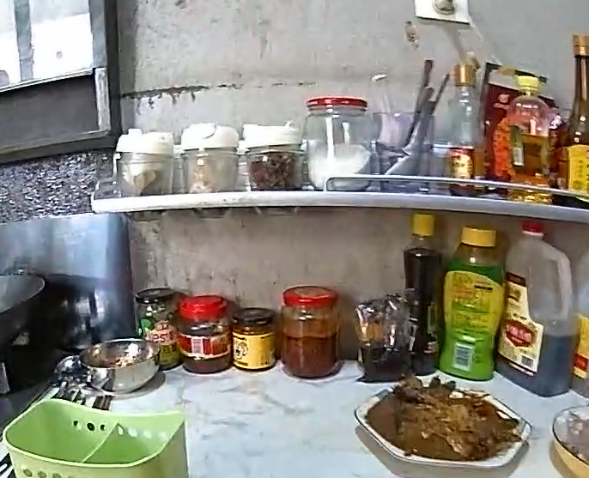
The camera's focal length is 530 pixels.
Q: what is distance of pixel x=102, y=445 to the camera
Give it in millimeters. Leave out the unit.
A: 410
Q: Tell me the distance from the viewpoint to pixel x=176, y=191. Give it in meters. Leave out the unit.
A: 0.775
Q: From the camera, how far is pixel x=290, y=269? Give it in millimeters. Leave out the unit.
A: 869
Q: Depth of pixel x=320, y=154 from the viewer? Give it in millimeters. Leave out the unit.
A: 747
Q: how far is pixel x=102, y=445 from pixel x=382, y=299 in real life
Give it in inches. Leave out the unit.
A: 20.3
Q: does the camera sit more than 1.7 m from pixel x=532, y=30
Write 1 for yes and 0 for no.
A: 0
